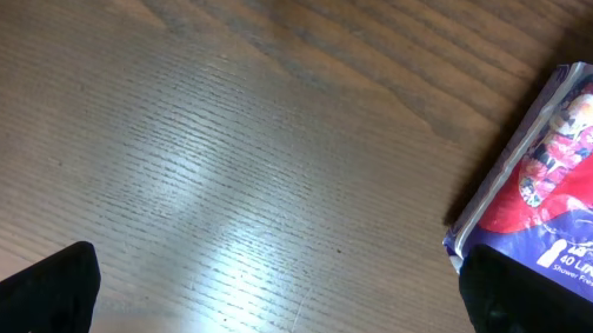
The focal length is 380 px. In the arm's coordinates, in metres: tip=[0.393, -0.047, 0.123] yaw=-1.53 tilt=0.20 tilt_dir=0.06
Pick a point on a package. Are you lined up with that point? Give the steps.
Package: pixel (558, 211)
Where the gripper would land: (275, 129)
Error right in the image ≈ 0.132 m
Error up in the image ≈ -0.022 m
Image right, in the arm's axes = (cos(yaw), sin(yaw)) = (cos(-1.53), sin(-1.53)) = (0.041, -0.999)
Image up, in the arm's axes = (-sin(yaw), cos(yaw)) = (0.999, 0.041)
Move = error right × image right + error up × image up = 0.132 × (0.041, -0.999) + (-0.022) × (0.999, 0.041) = (-0.017, -0.133) m
New position = tip + move = (0.393, -0.047) + (-0.017, -0.133) = (0.376, -0.180) m
Distance to move = √((-0.017)² + (-0.133)²) = 0.134 m
Lined up (within 0.02 m)? 0.134 ≥ 0.02, so no
